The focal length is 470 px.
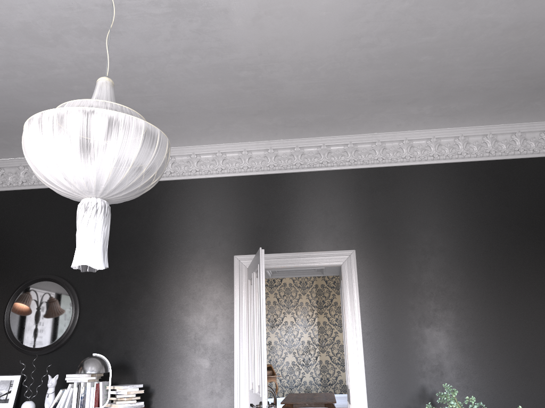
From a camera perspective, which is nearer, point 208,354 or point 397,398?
point 397,398

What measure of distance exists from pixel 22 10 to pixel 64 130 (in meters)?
1.85

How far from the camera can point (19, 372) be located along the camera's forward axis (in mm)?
5354

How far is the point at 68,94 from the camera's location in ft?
15.1

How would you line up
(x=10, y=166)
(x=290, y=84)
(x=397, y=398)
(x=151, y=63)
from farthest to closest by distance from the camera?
(x=10, y=166)
(x=397, y=398)
(x=290, y=84)
(x=151, y=63)

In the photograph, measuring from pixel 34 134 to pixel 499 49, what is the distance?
12.3ft

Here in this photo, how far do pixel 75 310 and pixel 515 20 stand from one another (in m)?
5.25

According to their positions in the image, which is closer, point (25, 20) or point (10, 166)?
point (25, 20)

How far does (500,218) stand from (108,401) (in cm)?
460

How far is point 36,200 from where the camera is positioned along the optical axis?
596 cm

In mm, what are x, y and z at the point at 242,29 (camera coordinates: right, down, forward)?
(-240, -1472, 3771)

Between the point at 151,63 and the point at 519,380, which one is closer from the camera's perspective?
the point at 151,63

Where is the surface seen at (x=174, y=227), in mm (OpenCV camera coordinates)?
(-1172, 171, 5662)

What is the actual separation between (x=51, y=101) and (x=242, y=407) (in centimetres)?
371

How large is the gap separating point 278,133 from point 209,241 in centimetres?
152

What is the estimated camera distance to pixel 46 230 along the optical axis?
583 centimetres

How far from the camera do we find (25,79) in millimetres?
4363

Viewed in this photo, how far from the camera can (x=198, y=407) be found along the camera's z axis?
5.05 meters

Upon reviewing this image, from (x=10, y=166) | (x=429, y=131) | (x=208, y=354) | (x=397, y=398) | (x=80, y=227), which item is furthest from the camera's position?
(x=10, y=166)

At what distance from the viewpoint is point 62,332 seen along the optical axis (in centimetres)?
540

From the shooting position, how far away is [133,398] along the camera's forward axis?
4847 millimetres

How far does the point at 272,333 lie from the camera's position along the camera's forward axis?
518 inches

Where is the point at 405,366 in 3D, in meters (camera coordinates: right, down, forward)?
(1.39, 1.61, 4.95)
